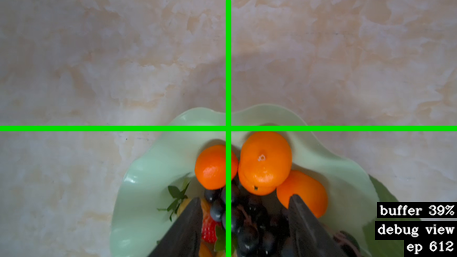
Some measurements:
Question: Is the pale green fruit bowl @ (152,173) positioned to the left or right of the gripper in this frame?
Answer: Left

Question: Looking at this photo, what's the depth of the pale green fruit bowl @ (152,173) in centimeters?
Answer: 16.6 cm

